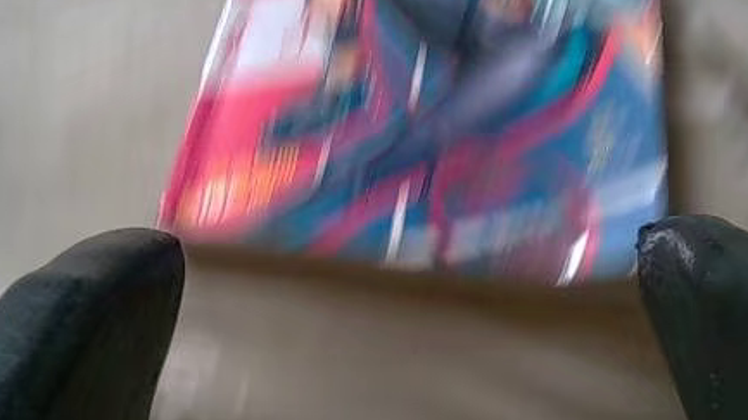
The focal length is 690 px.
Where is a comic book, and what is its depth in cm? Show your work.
Pixel: (432, 82)
Edges: (211, 43), (659, 43)
Size in pixels = 659 − 211 = 448 px
True size ≈ 12.5 cm
Depth = focal length × true size ÷ size in pixels = 690 × 12.5 ÷ 448 = 19.3 cm
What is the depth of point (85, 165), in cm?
19.3
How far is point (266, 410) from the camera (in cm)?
16.0
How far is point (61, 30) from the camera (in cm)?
21.6
